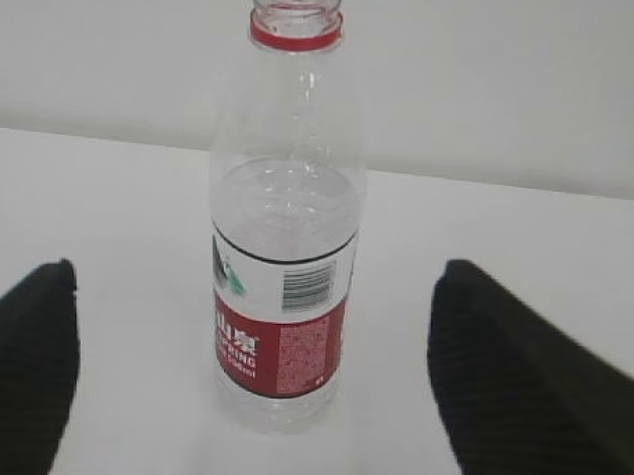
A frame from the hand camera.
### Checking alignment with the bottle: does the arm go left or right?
Measured against the claw, the bottle lies right.

